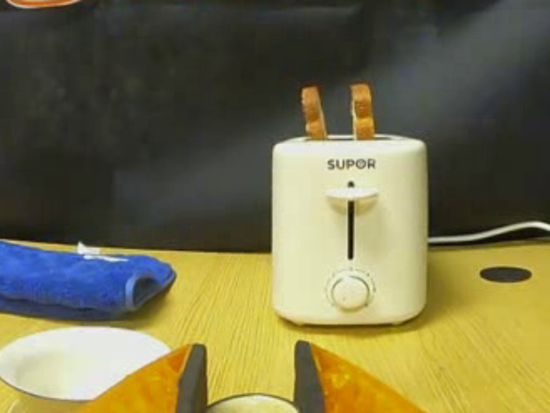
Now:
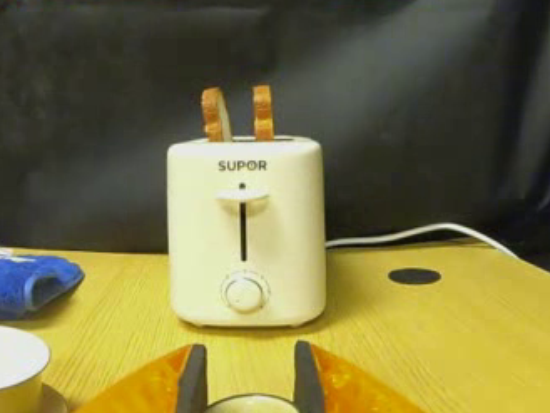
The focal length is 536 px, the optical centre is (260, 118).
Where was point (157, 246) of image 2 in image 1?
[257, 245]
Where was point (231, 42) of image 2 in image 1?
[322, 41]
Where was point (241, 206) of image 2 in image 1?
[350, 204]
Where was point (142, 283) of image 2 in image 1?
[236, 282]
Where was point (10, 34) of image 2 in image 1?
[101, 34]
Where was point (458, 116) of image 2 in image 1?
[546, 114]
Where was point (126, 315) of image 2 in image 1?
[222, 314]
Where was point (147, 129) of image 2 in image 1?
[239, 128]
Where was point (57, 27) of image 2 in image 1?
[147, 27]
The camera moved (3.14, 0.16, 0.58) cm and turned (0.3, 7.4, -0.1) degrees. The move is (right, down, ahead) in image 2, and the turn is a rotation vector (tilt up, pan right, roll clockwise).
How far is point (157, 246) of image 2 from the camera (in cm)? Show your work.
Match in image 1: (257, 245)
Lens distortion: too large to triangulate
Depth ≈ 70.9 cm
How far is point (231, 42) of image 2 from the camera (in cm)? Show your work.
Match in image 1: (322, 41)
Lens distortion: too large to triangulate
Depth ≈ 69.6 cm
